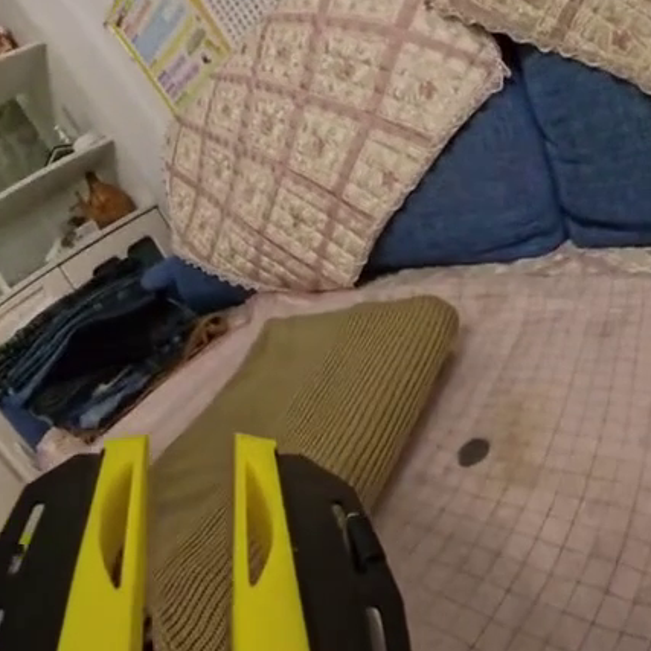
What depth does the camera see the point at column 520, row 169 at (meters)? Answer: Close to 0.558 meters.
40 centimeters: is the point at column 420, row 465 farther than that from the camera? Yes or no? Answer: no
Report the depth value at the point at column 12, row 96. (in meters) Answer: Roughly 1.525 meters from the viewpoint.
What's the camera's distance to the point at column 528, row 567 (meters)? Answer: That's 0.202 meters.
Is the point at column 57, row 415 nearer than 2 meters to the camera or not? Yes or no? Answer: yes
